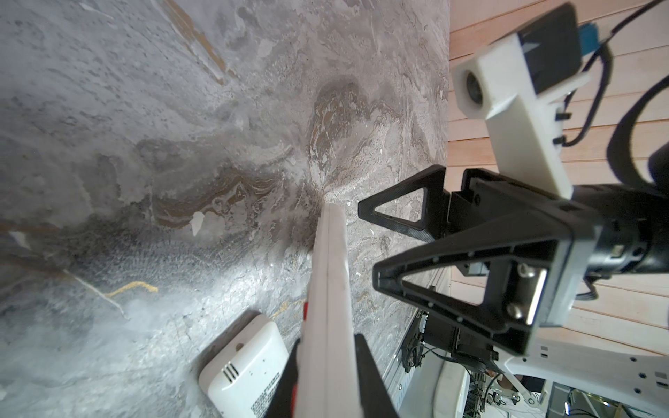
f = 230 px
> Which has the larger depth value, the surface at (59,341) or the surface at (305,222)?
surface at (305,222)
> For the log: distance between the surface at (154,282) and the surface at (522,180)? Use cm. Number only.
22.3
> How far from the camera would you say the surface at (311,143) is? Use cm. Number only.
20.3
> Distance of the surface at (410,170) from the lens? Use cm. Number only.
40.2
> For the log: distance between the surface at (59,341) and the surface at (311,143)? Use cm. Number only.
17.9
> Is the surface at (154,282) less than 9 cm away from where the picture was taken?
No.
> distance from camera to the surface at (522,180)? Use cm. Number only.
15.0
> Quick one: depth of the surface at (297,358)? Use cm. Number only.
7.8
